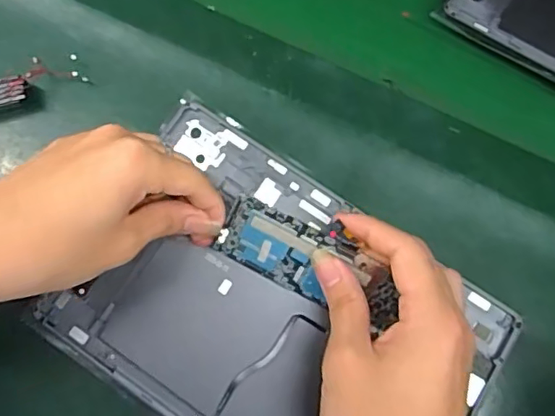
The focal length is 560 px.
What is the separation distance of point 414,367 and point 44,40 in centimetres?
31.3

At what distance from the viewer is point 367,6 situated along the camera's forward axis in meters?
0.411

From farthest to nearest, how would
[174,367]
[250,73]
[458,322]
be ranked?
[250,73]
[174,367]
[458,322]

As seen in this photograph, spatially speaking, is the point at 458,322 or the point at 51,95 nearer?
the point at 458,322

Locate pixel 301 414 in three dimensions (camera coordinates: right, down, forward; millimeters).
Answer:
(13, 116, 344)

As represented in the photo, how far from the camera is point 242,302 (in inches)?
13.81

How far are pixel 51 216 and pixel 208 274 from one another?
0.119 meters

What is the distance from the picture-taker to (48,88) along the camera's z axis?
37.5 centimetres

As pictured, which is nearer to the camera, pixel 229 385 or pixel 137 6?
pixel 229 385

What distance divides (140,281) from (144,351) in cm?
4.1

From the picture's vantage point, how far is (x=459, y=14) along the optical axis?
0.387m

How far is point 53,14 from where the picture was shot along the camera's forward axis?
37.8 cm

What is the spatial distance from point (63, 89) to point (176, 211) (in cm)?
13.8

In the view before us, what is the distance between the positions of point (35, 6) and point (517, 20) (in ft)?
1.137

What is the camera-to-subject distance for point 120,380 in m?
0.342

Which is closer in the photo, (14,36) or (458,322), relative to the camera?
(458,322)

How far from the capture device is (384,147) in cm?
38.3

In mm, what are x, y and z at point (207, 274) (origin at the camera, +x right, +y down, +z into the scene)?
(-43, 39, 351)

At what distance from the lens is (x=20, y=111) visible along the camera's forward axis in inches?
14.93

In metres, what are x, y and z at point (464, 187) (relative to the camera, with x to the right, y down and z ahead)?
(0.125, -0.015, 0.382)

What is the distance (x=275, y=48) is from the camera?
0.389 m

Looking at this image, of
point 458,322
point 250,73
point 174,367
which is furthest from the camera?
point 250,73

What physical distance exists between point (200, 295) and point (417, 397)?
0.470 feet
